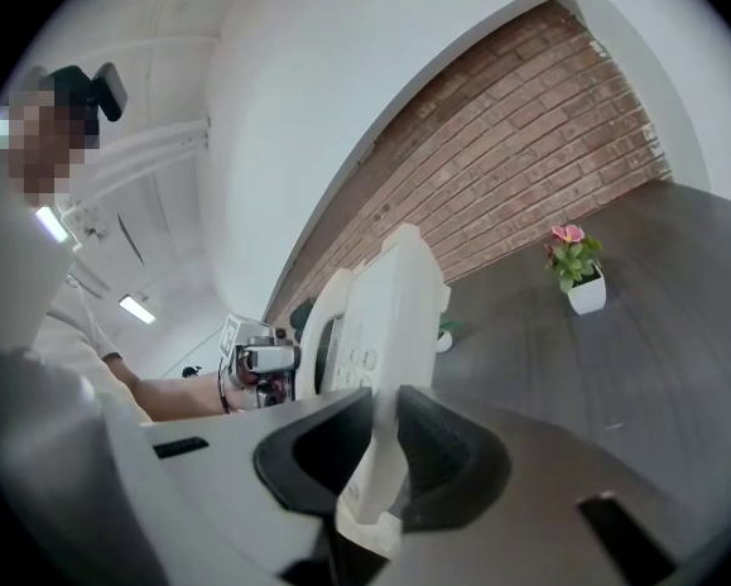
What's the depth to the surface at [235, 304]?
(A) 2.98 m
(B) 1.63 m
A
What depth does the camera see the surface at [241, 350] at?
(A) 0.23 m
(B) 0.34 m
A
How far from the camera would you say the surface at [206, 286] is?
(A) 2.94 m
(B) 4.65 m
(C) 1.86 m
A
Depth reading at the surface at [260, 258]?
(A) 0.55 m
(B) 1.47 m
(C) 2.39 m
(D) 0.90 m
B
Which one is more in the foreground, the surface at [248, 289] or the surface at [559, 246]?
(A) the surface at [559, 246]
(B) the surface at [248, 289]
A
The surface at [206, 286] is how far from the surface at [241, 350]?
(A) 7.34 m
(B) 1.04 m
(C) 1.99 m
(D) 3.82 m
D
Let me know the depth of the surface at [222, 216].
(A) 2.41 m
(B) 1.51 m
B
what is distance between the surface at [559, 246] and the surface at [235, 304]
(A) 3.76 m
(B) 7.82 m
A
